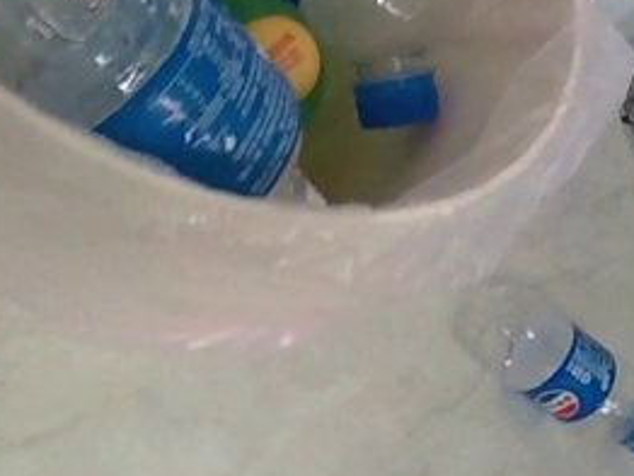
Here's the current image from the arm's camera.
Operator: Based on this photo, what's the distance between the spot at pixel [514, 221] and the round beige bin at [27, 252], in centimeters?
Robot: Roughly 12.7 centimeters
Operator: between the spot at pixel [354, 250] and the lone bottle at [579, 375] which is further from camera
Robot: The lone bottle at [579, 375]
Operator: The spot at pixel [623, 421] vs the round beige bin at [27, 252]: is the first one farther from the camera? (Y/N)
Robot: Y
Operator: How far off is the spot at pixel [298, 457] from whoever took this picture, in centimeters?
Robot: Roughly 53.2 centimeters
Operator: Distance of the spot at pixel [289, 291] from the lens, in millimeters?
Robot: Roughly 235 millimeters
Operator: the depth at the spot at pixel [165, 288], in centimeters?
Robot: Roughly 23.0 centimeters
